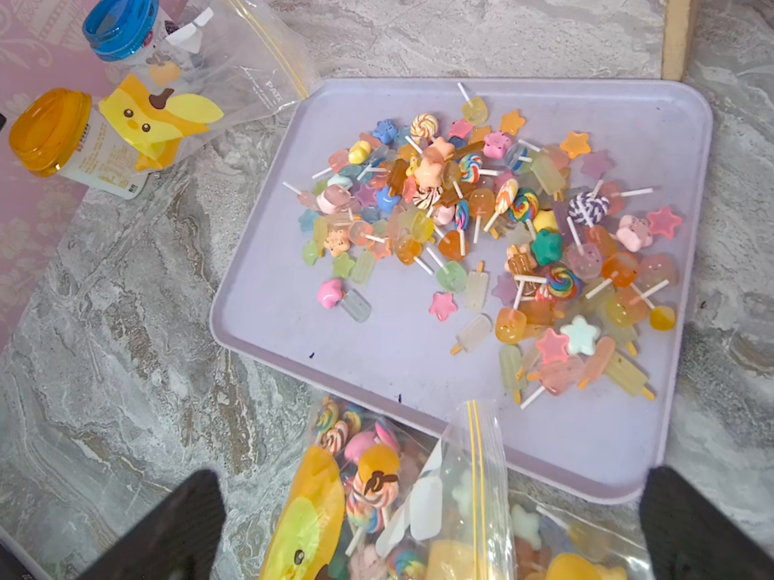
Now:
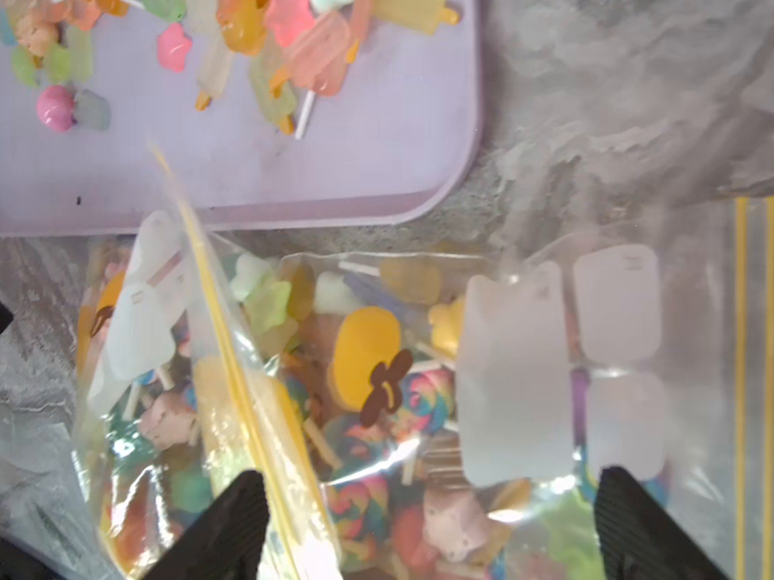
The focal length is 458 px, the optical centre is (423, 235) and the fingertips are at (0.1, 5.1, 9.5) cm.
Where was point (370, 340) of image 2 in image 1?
[581, 579]
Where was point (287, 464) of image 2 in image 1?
out of view
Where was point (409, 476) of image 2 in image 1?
out of view
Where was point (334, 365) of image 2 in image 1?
out of view
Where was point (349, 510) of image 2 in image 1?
out of view
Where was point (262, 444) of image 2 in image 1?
out of view
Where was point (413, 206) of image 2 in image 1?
[600, 493]
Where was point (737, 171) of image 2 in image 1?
out of view
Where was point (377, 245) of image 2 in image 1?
[558, 502]
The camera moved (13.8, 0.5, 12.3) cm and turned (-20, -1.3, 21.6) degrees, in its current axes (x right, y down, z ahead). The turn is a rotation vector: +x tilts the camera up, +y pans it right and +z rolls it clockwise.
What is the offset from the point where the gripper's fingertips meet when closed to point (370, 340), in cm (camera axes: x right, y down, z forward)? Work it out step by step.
In image 1: (581, 579)
Lens distortion: small
Corrected for the turn = (581, 579) rotated by (20, 1.3, -21.6) degrees = (641, 311)
Shift in x = 641 − 370 = 271 px
Pixels from centre = 641 − 423 = 218 px
Depth = (focal length × move right − pixels from centre × move ahead) ÷ shift = (458 × 13.8 − 218 × 12.3) ÷ 271 = (6320.4 − 2681.4) ÷ 271 = 3639 ÷ 271 = 13.4 cm
Right of the camera ≈ -1.6 cm
Down from the camera ≈ 2.9 cm
Offset = (right, down, depth) − fingertips = (-1.6, 2.9, 13.4) − (0.1, 5.1, 9.5) = (-1.7, -2.2, 3.9) cm
Would the fingertips close on that exact spot? no
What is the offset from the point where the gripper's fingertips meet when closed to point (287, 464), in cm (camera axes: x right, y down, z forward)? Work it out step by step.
In image 1: out of view, so can't triangulate
Depth ≈ 13.9 cm
Right of the camera ≈ -4.2 cm
Down from the camera ≈ 6.5 cm
Offset = (right, down, depth) − fingertips = (-4.2, 6.5, 13.9) − (0.1, 5.1, 9.5) = (-4.3, 1.4, 4.4) cm
Would the fingertips close on that exact spot? no
